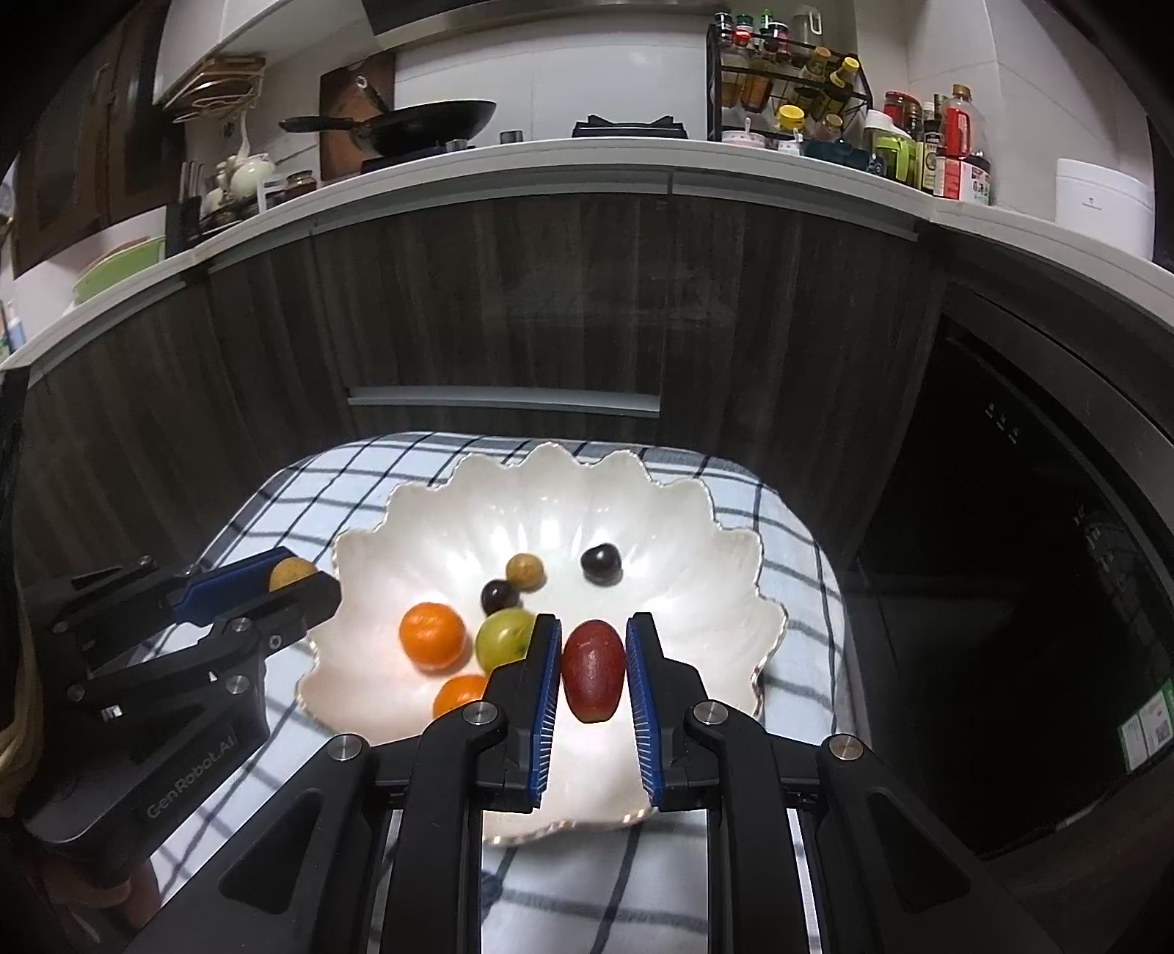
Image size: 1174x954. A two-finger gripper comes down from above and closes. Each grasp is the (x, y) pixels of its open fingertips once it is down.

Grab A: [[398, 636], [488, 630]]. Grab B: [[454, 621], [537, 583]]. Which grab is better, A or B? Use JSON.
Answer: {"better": "A", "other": "finger_hits_object"}

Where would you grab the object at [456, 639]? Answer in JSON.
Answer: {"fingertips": [[397, 671], [482, 627]]}

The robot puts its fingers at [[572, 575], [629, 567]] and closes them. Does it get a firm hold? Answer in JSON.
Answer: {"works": true}

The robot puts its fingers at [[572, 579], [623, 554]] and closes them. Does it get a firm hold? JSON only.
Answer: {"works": true}

